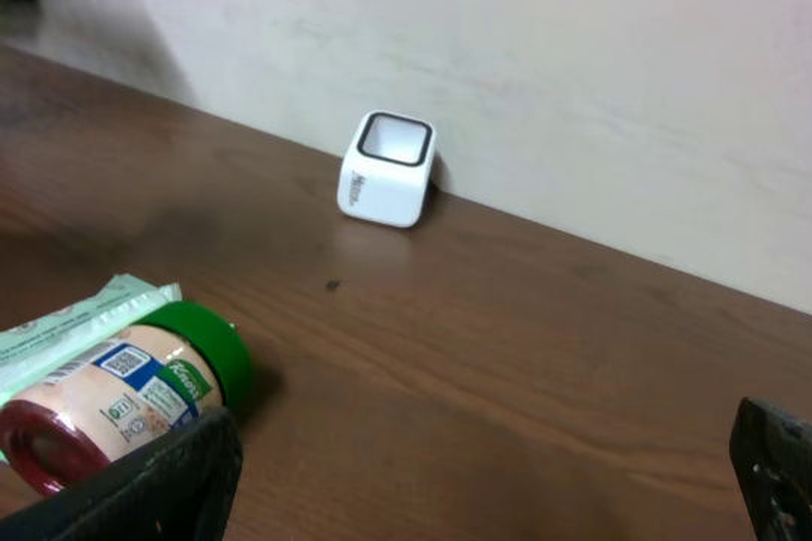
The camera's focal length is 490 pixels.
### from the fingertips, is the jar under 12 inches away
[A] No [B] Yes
[B] Yes

